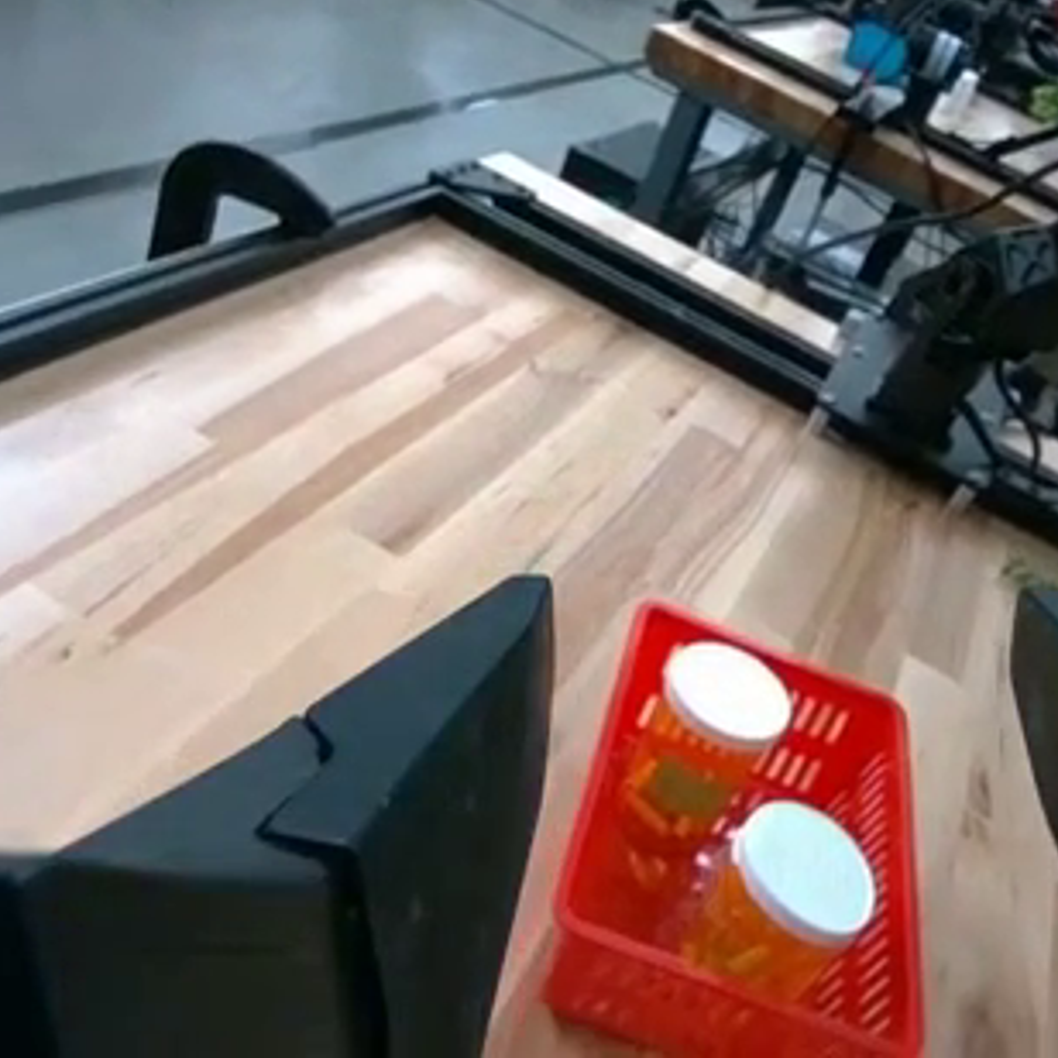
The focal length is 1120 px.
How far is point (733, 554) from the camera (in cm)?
59.0
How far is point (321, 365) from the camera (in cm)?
58.7
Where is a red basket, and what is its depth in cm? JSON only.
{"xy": [626, 987], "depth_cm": 31.6}
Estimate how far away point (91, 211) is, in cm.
233.8
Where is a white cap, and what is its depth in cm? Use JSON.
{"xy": [726, 692], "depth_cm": 38.7}
